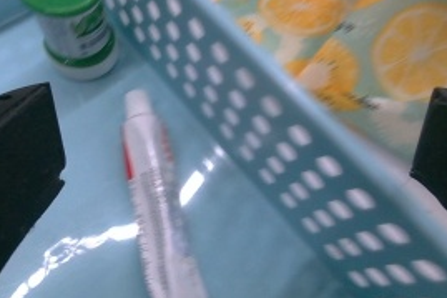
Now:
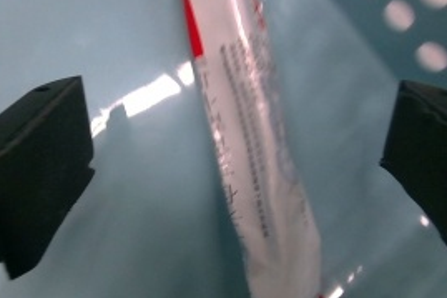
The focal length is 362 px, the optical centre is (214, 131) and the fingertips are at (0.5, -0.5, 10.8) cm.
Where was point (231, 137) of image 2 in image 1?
[146, 227]
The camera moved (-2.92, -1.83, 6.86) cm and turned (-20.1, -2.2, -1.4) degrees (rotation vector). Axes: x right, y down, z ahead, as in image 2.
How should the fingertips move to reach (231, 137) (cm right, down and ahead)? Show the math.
Match in image 1: (146, 227)
Lens distortion: small
Without the rotation = (146, 227) rotated by (20.1, 2.2, 1.4) degrees = (161, 96)
Disparity in x = 161 - 231 = -70 px
Pixels from centre = 161 - 214 = -53 px
Depth = (focal length * move right - pixels from centre * move ahead) / disparity = (362 * (-2.92) - (-53) * 6.86) / (-70) = (-1057.04 - (-363.58)) / (-70) = -693.46 / (-70) = 9.9 cm
Right of the camera = (x - centre x) * depth / focal length = (231 - 214) * 9.9 / 362 = 0.5 cm
Down from the camera = (y - centre y) * depth / focal length = (137 - 131) * 9.9 / 362 = 0.2 cm
Offset = (right, down, depth) - fingertips = (0.5, 0.2, 9.9) - (0.5, -0.5, 10.8) = (0.0, 0.7, -0.9) cm
If I closed now, would that point be between the fingertips? yes
